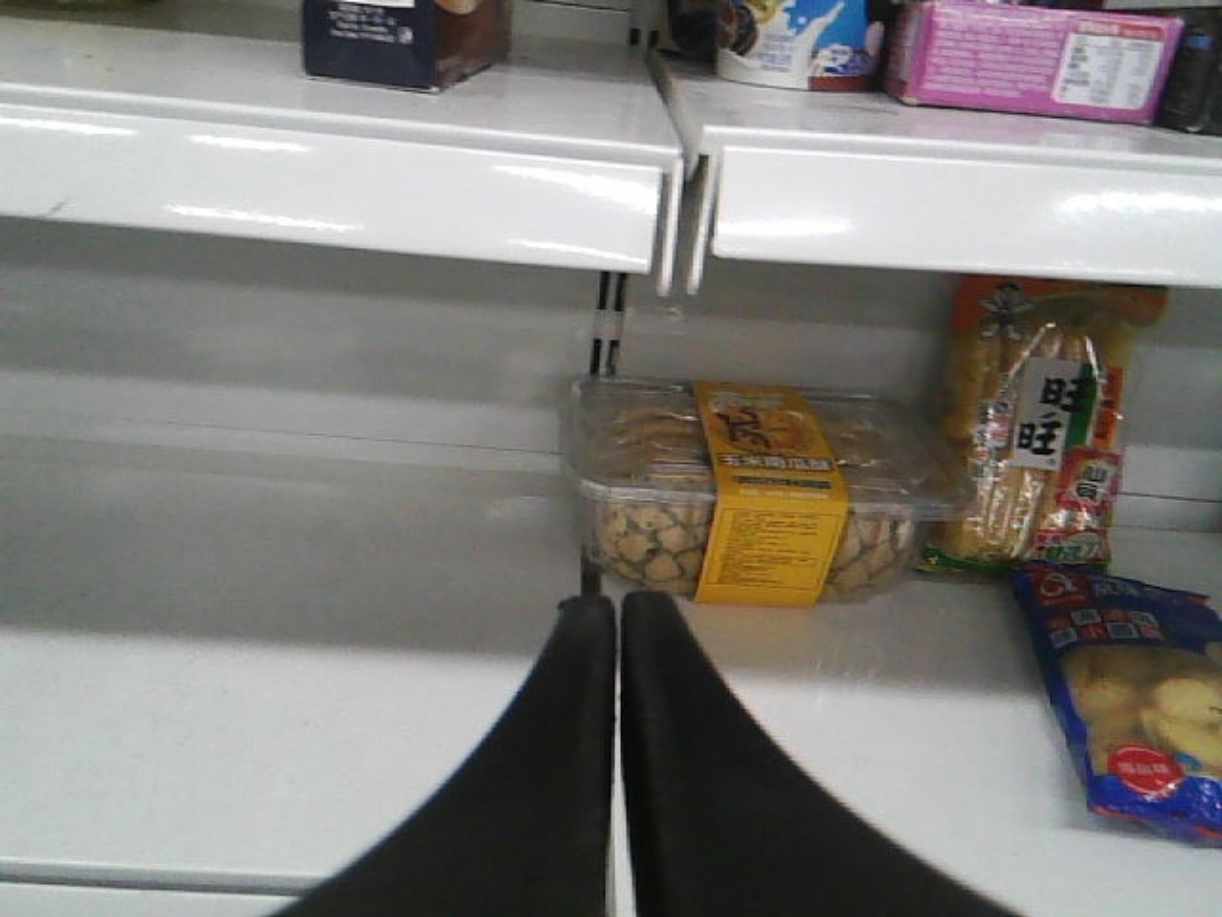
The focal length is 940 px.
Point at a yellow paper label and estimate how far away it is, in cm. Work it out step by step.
Location: (755, 490)
Opposite edges: (716, 495), (848, 495)
Apparent size = 848 − 716 = 132 px
Actual size ≈ 7.5 cm
Depth = focal length × actual size ÷ apparent size = 940 × 7.5 ÷ 132 = 53.4 cm
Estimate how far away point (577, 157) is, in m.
0.253
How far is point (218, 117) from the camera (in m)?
0.264
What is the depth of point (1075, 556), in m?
0.618
